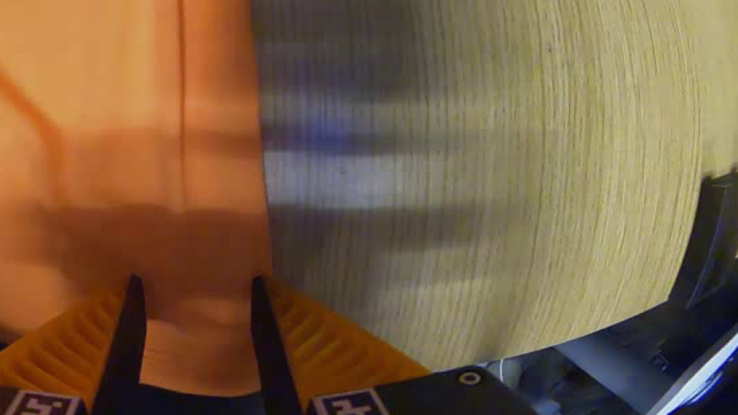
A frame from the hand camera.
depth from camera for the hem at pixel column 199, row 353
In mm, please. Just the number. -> 154
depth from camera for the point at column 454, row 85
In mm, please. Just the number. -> 149
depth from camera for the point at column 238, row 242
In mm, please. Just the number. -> 143
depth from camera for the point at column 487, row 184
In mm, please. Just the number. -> 161
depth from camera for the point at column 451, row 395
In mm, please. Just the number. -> 83
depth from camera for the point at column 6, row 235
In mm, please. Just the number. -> 122
